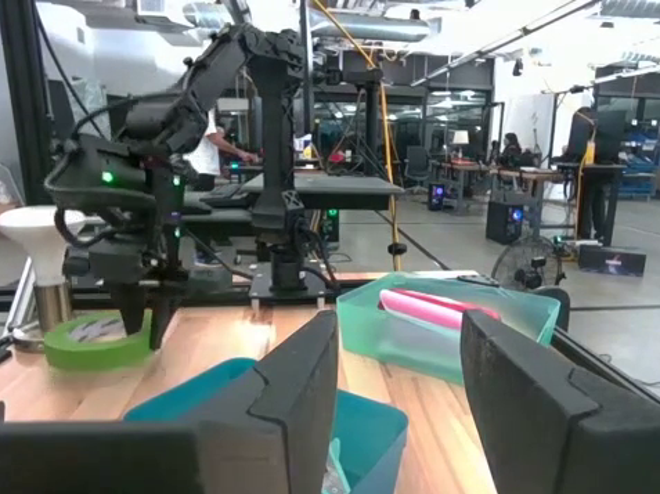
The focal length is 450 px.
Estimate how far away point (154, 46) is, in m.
5.043
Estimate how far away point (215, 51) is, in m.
0.570
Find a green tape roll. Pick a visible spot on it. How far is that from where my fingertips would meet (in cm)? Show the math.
Where the fingertips would meet: at (404, 327), depth ≈ 10.9 cm
Green tape roll: at (75, 353), depth ≈ 48.6 cm
Ahead = object depth - fingertip depth = 48.6 - 10.9 = 37.7 cm
Right of the fingertips ≈ -32.4 cm
Down from the fingertips ≈ 9.4 cm
Straight-line distance = √(ahead² + right² + down²) = √(37.7² + (-32.4)² + 9.4²) = 50.6 cm
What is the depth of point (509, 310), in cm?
63.5
